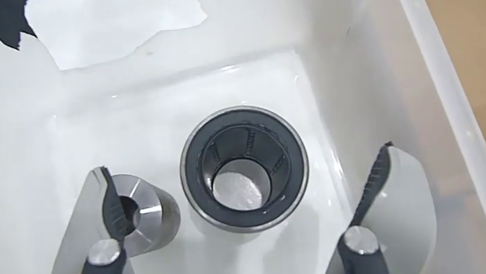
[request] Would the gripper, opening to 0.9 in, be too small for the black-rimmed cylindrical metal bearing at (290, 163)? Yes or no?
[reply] Yes
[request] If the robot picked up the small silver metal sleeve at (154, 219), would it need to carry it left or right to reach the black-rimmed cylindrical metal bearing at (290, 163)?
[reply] Right
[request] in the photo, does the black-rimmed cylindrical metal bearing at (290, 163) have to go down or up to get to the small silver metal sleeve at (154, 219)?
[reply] Down
